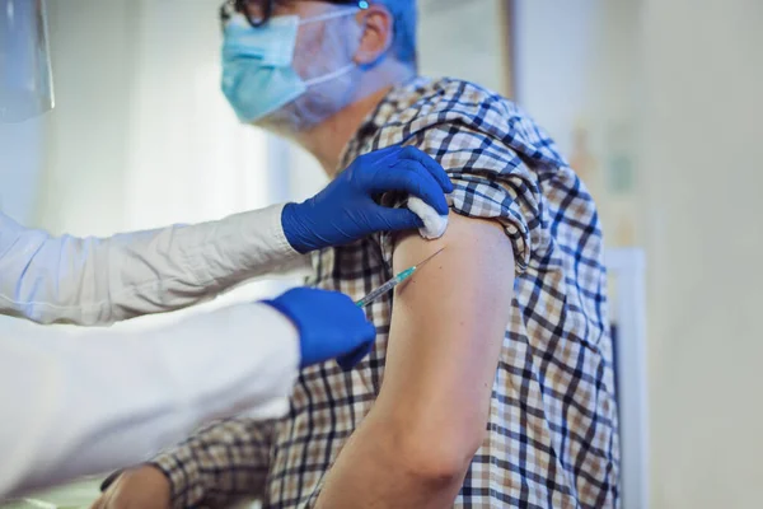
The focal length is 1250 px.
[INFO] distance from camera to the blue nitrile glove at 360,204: 46.6 in
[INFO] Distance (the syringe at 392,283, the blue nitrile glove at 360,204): 3.3 in
